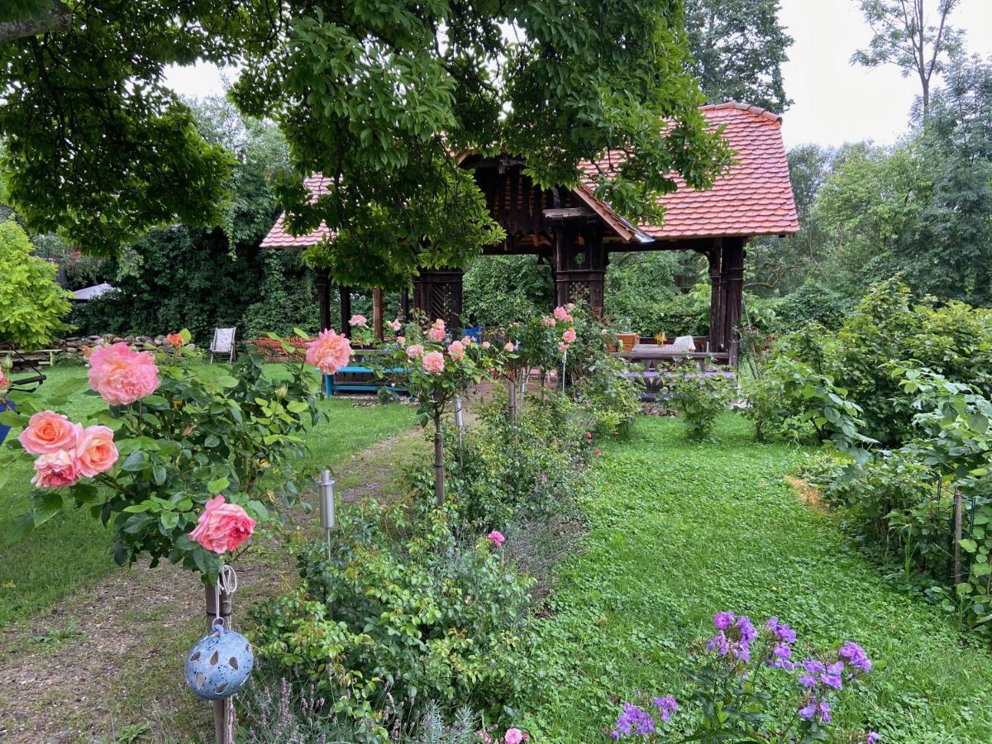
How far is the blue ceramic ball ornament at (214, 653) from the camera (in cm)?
155.5
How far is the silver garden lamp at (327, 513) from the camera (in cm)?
246.3
